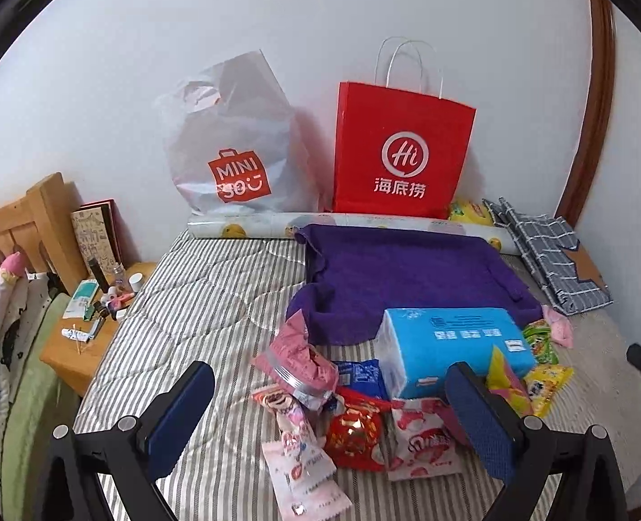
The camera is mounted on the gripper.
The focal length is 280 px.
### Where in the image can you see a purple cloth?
408,278

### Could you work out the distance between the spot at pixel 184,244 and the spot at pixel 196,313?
Approx. 18.5 cm

